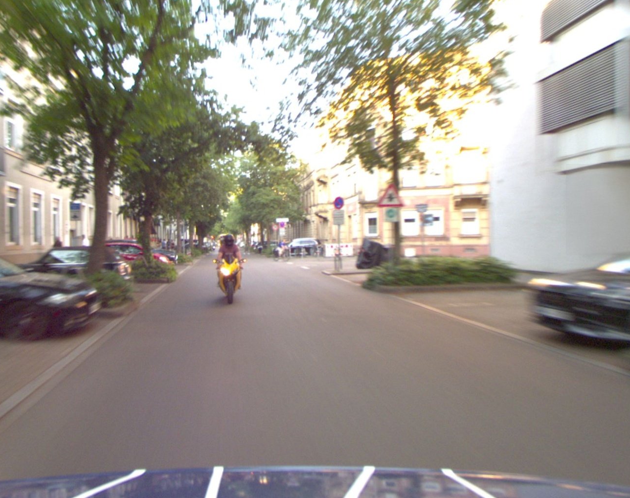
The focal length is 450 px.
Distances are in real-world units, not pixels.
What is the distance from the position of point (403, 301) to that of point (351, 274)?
25.0 ft

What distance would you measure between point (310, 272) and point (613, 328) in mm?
15677

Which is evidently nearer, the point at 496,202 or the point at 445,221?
the point at 496,202

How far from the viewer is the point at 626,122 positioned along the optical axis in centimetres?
1263

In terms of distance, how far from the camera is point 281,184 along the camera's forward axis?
169 feet

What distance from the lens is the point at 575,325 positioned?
6.87m

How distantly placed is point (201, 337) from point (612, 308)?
5.79m

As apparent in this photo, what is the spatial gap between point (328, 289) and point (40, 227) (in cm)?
1431

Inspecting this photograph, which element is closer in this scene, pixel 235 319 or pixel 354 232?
pixel 235 319

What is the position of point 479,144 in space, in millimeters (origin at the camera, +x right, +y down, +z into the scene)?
(10782, -7166, 33626)

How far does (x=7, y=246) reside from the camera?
51.7ft

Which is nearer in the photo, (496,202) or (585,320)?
(585,320)

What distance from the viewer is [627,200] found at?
1693 centimetres

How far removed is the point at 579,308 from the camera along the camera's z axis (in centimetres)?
685

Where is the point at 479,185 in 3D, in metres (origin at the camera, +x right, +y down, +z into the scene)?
(10.77, -4.33, 33.59)

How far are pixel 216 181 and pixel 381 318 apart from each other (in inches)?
838

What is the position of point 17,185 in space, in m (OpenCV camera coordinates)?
(-12.51, -2.69, 16.61)

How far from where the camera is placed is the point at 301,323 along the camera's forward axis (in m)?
8.79

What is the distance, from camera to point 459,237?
3480 centimetres

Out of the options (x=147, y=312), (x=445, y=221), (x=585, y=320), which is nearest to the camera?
(x=585, y=320)

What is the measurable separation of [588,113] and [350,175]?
25.5 metres

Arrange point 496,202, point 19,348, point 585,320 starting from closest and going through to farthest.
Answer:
1. point 19,348
2. point 585,320
3. point 496,202

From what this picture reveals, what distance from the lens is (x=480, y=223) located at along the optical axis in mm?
34579
